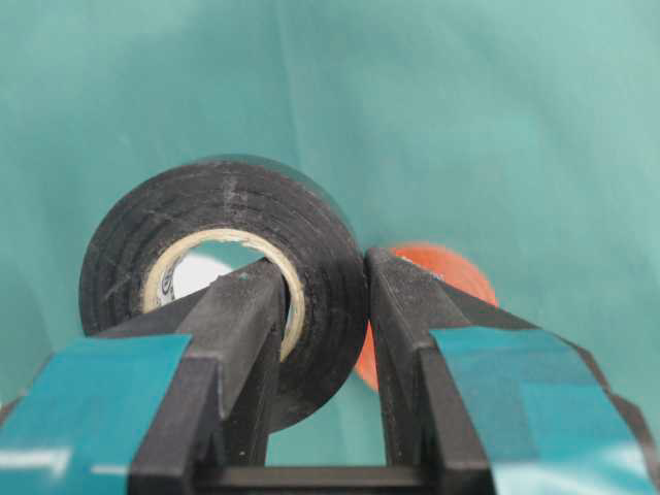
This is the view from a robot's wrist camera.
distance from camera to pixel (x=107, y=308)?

Approximately 15 centimetres.

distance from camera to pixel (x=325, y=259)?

Approximately 15 centimetres.

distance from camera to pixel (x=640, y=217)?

Approximately 33 centimetres.

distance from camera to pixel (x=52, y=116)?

Approximately 33 centimetres.

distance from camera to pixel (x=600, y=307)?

Approximately 33 centimetres.

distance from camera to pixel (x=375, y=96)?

Approximately 33 centimetres.

